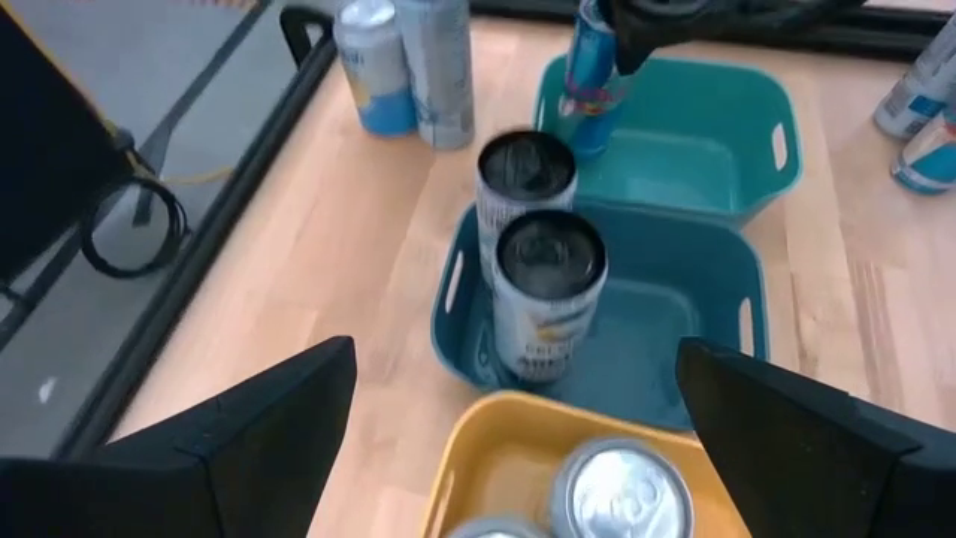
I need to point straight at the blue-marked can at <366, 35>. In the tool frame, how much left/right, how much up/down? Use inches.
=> Left by 4.2 in, up by 4.1 in
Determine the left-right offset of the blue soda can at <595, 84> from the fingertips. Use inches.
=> Right by 2.9 in
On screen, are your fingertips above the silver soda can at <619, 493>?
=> Yes
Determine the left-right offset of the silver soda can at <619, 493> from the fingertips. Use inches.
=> Right by 2.0 in
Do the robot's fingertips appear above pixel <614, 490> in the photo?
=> Yes
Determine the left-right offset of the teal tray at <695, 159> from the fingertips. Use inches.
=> Right by 7.6 in
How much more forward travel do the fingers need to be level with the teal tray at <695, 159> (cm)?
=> 37.9 cm
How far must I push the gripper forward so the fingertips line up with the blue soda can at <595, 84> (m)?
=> 0.294 m
